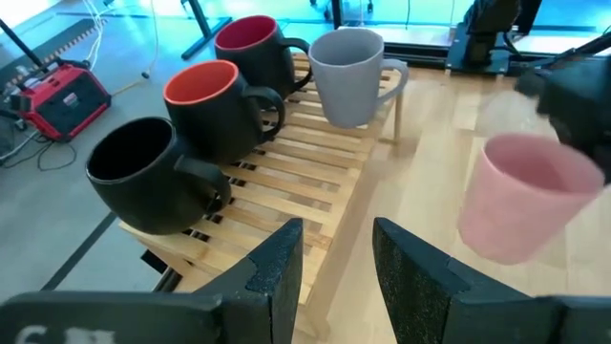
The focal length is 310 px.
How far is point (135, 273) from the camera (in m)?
1.456
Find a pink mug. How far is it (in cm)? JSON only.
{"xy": [525, 196], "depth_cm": 22.9}
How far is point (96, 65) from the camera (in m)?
3.086
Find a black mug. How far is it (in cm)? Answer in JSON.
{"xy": [143, 177], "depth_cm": 26.8}
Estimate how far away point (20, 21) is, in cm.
331.8
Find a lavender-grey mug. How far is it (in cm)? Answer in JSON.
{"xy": [348, 76], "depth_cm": 34.7}
